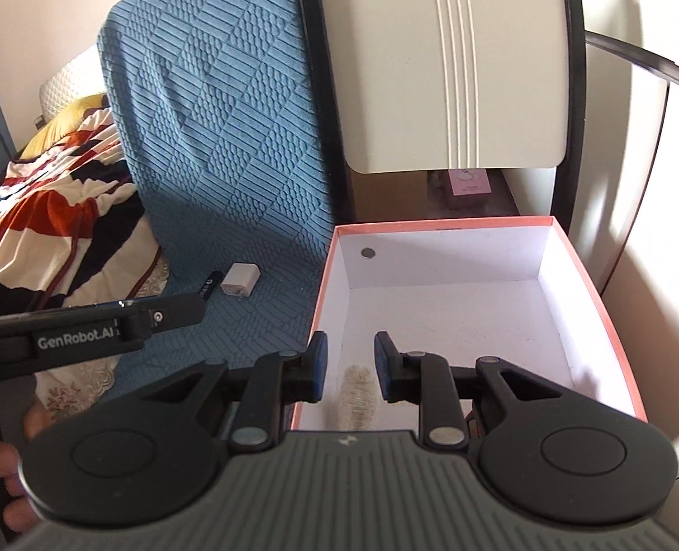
which one is more distant the beige panel seen at [448, 70] or the spot at pixel [406, 306] spot at pixel [406, 306]
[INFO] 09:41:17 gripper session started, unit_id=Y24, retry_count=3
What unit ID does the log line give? Y24
Does the box seen at [615, 341] lie beyond 10 cm of the camera? yes
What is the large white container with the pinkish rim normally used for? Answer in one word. Storage
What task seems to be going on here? Someone seems to be using a hand-held gripper to handle small items in or around a box.
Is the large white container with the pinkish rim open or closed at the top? It is open at the top.
The spot at pixel [491, 425]: more than 9 cm from the lens or not? no
